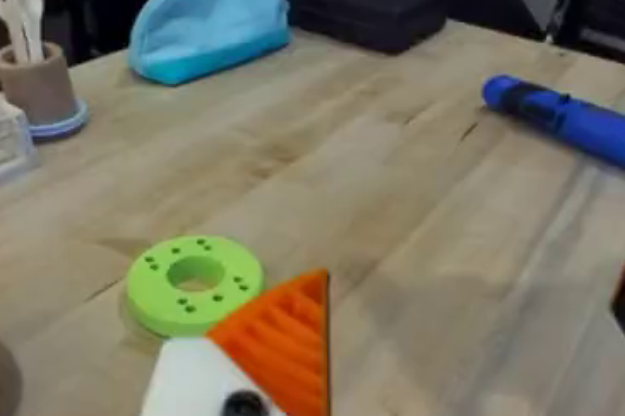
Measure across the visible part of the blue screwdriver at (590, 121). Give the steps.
Real size ≈ 4.3 cm
Opposite edges: (580, 149), (597, 106)
Size in the image = sqrt((597 - 580)^2 + (149 - 106)^2) = 46 px
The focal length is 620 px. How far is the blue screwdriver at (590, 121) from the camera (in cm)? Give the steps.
Depth = focal length * real size / size in the image = 620 * 4.3 / 46 = 58.0 cm
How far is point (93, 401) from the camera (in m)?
0.346
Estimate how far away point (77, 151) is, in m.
0.558
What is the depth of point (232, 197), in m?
0.518
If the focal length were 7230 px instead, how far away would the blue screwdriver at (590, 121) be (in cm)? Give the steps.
Depth = focal length * real size / size in the image = 7230 * 4.3 / 46 = 675.8 cm
